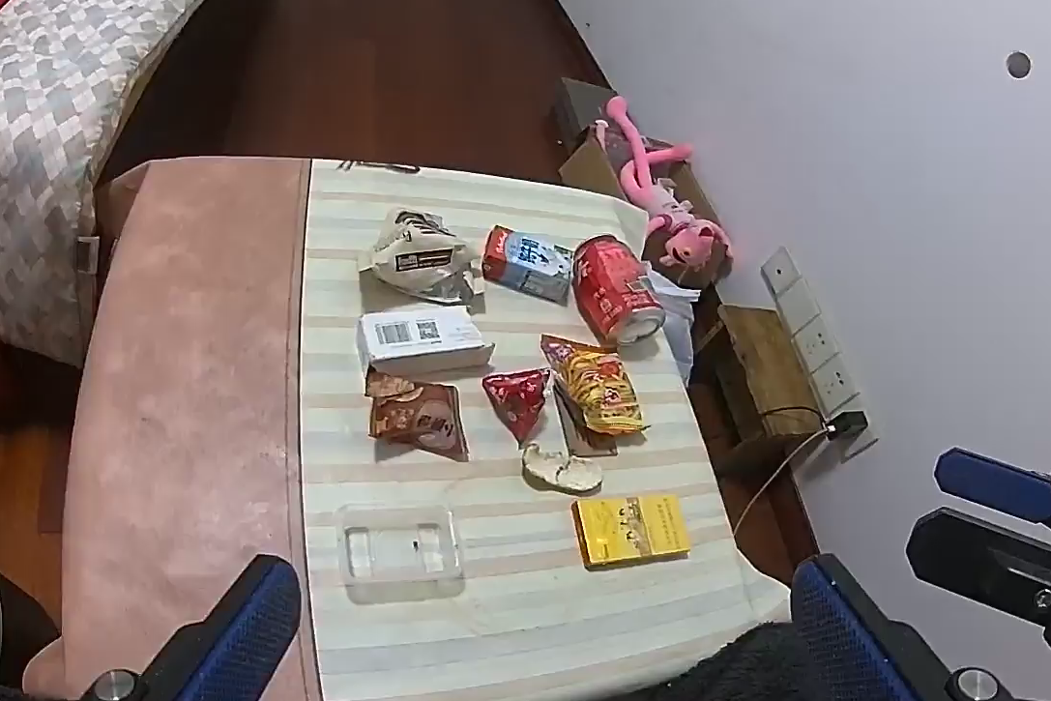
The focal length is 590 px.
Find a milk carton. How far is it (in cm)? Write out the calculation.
Location: (528, 260)
Endpoints: (484, 250), (572, 277)
Size in pixels = √((572 - 484)² + (277 - 250)²) = 92 px
Actual size ≈ 8.8 cm
Distance = focal length × actual size / size in pixels = 590 × 8.8 / 92 = 56.4 cm
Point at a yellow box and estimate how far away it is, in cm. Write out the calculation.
Location: (629, 530)
Endpoints: (628, 497), (636, 564)
Size in pixels = √((636 - 628)² + (564 - 497)²) = 67 px
Actual size ≈ 5.7 cm
Distance = focal length × actual size / size in pixels = 590 × 5.7 / 67 = 50.2 cm
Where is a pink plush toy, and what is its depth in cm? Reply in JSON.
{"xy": [671, 204], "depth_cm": 112.5}
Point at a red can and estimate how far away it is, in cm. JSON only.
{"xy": [615, 291], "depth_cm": 55.7}
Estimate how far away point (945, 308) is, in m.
0.784
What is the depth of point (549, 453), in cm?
49.0
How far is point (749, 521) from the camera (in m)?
1.073
